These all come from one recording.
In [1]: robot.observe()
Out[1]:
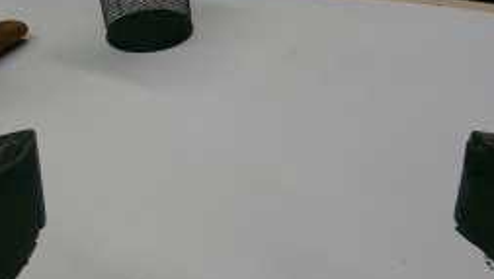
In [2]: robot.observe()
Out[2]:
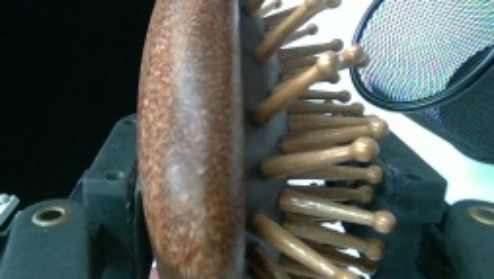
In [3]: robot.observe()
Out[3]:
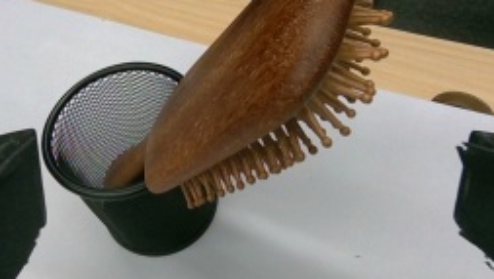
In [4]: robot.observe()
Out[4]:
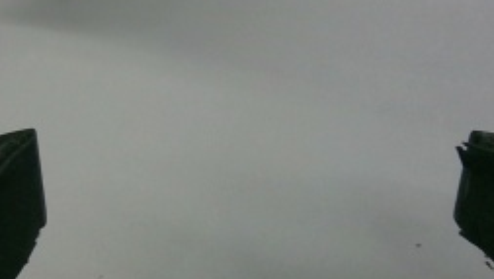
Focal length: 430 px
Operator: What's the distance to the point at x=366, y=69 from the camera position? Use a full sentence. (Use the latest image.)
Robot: The distance from the camera to the point at x=366, y=69 is 19.7 cm.
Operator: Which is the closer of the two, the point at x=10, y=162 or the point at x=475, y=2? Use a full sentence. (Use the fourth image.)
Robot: In the comparison between the point at x=10, y=162 and the point at x=475, y=2, the closer to the camera is the point at x=10, y=162.
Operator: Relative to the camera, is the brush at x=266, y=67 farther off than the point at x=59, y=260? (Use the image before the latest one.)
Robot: No.
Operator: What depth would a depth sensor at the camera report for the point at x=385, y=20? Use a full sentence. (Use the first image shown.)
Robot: The camera sees the point at x=385, y=20 at a depth of 40.8 cm.
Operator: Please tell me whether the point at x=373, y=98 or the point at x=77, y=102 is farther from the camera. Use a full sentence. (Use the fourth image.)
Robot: Between the point at x=373, y=98 and the point at x=77, y=102, the object deeper in the scene is the point at x=77, y=102.
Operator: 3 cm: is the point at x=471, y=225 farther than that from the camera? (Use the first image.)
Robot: Yes.
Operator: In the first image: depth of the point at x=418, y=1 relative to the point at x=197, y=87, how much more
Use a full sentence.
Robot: Relative to the point at x=197, y=87, the point at x=418, y=1 is further back by 17.2 cm.
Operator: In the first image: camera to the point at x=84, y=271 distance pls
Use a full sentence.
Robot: Along the camera's viewing axis, the point at x=84, y=271 is 19.8 cm out.
